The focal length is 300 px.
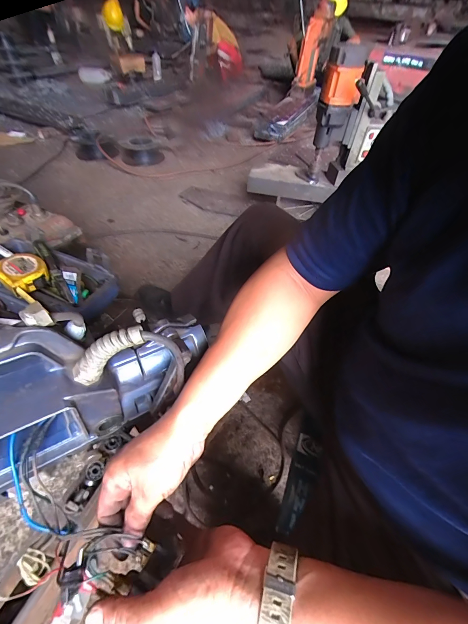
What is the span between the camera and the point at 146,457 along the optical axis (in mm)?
294

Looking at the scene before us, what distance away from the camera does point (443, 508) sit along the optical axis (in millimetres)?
215

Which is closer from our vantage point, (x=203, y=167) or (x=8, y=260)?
(x=8, y=260)

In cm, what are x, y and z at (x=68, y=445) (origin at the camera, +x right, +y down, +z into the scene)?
(-18.6, 15.0, 33.1)

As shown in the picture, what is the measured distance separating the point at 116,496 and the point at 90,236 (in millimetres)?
1161

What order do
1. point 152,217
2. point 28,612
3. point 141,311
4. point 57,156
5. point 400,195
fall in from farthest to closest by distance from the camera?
point 57,156, point 152,217, point 141,311, point 28,612, point 400,195

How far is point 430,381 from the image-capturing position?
0.22 m

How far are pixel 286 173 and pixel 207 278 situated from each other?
2.818 ft

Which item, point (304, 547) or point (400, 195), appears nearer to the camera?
point (400, 195)

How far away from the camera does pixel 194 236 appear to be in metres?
1.28

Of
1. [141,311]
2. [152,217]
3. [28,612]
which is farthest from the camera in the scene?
[152,217]

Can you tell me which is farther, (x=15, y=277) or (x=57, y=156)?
(x=57, y=156)

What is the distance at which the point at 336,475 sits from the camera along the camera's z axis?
0.40 m

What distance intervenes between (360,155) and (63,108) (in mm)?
2256

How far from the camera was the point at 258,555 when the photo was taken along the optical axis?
261mm

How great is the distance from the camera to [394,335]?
0.27 metres

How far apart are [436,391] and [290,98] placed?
2.50 m

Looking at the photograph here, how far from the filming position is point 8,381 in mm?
275

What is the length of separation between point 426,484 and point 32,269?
0.61 metres

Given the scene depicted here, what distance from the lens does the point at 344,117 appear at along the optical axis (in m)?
1.06

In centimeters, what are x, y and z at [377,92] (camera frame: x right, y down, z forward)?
(49.4, -75.2, 101.4)

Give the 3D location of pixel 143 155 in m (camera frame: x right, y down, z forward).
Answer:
(-0.542, -0.933, 1.762)

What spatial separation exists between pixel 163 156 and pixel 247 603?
215.5 centimetres
